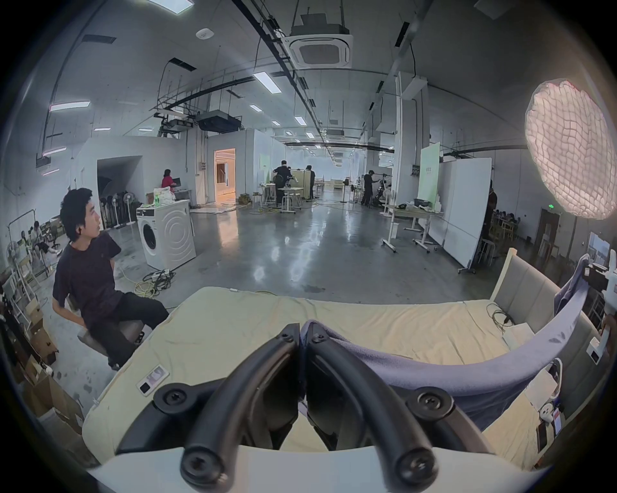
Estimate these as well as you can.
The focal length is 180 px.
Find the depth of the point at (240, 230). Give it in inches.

The point at (240, 230) sits about 145.4in away.

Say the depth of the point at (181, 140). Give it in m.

The camera is 5.211m from the point at (181, 140).

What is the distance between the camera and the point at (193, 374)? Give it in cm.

The depth is 46.3cm.

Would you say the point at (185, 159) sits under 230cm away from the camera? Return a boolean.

false

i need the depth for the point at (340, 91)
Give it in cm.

Its depth is about 489.0cm.

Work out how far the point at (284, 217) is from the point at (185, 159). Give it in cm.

roughly 497.4cm

